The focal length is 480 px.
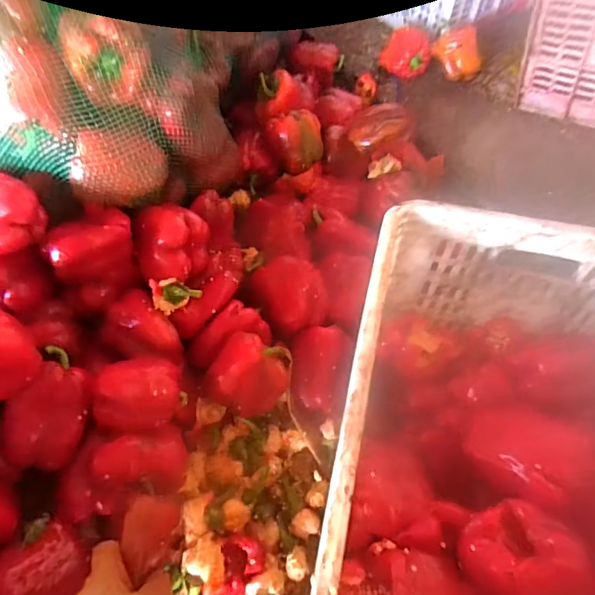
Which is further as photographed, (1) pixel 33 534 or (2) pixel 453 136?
(2) pixel 453 136

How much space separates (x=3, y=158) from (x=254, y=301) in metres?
0.363

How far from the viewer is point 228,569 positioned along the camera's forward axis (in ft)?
1.808

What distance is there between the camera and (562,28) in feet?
2.671

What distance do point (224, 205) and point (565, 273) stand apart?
460 mm

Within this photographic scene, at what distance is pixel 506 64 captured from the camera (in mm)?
1058

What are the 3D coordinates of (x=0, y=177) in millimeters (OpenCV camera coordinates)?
(-334, -135, 539)

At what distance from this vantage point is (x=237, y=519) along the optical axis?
57.0 centimetres

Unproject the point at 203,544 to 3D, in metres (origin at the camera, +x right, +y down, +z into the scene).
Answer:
(-0.102, 0.268, 0.520)

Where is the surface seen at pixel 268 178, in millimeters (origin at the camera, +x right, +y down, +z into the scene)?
(-53, -217, 876)

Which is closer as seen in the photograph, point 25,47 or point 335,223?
point 25,47

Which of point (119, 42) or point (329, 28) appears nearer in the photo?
point (119, 42)

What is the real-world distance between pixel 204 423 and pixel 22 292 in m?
0.269

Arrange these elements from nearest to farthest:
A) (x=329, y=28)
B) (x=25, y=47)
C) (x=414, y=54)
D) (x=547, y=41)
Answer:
1. (x=25, y=47)
2. (x=547, y=41)
3. (x=414, y=54)
4. (x=329, y=28)

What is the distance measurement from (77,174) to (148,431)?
30.9 centimetres

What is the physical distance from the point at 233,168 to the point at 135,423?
15.80 inches

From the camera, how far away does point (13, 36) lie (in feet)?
1.674

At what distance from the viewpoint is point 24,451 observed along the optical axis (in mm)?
540

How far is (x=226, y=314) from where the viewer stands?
651 millimetres

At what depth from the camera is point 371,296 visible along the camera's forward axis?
0.447 metres

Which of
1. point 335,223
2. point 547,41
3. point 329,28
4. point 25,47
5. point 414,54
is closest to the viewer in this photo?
point 25,47

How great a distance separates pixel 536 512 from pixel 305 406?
0.297 m

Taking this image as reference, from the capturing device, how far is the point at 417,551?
18.70 inches
